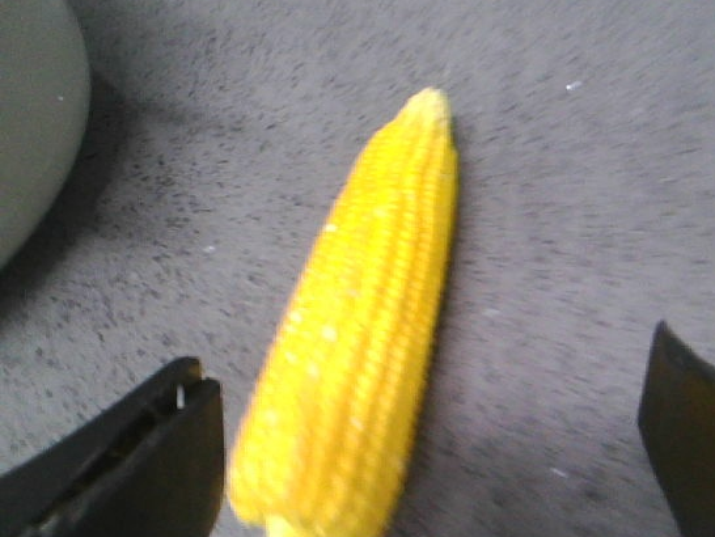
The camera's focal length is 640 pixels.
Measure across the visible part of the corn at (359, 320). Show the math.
Physical size ≈ 4.9 cm
Endpoints: (290, 302), (431, 339)
Apparent size = √((431 - 290)² + (339 - 302)²) = 146 px
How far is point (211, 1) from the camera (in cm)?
36.5
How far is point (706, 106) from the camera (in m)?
0.30
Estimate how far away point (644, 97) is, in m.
0.31
